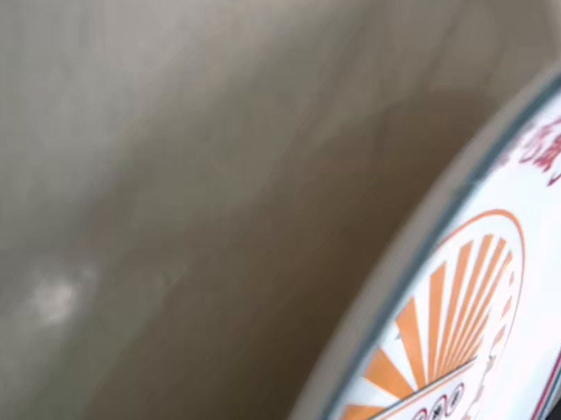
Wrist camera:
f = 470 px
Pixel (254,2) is 0 cm above the table.
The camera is 5 cm above the table.
